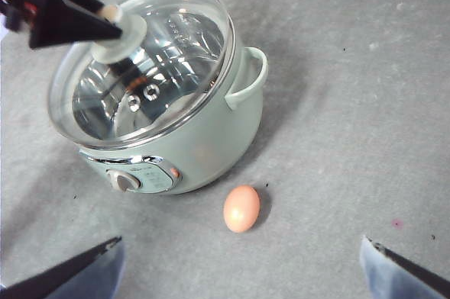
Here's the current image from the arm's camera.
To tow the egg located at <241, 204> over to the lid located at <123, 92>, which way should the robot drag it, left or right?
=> left
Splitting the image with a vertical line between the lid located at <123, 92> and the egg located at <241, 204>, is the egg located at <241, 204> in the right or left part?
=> right
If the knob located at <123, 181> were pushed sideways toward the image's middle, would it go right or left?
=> right
